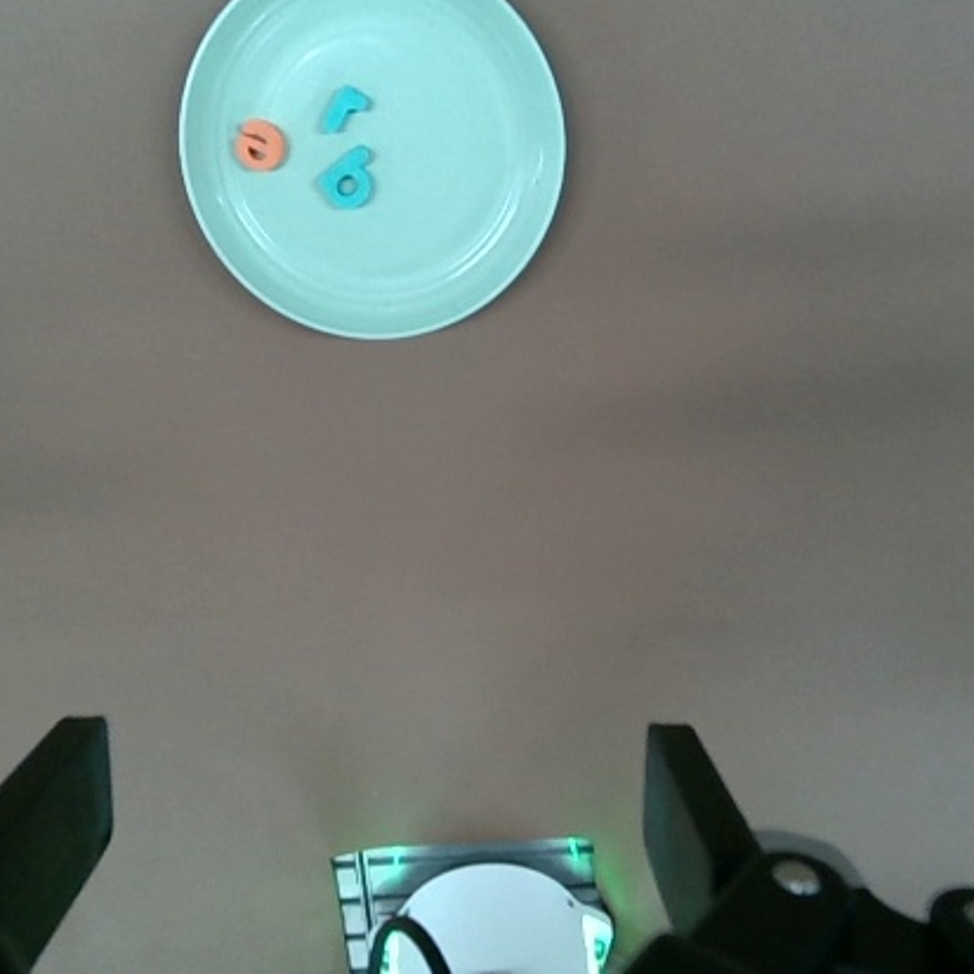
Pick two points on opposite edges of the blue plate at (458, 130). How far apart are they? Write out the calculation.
Physical size ≈ 19.8 cm
Opposite edges: (180, 141), (564, 141)
Size in pixels = 564 - 180 = 384 px
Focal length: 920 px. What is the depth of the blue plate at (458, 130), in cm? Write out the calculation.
Depth = focal length · physical size / size in pixels = 920 · 19.8 / 384 = 47.4 cm
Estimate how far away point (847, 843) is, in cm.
67.8
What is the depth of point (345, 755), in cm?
64.5
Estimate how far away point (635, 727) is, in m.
0.637
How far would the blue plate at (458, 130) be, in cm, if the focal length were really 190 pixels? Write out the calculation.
Depth = focal length · physical size / size in pixels = 190 · 19.8 / 384 = 9.8 cm
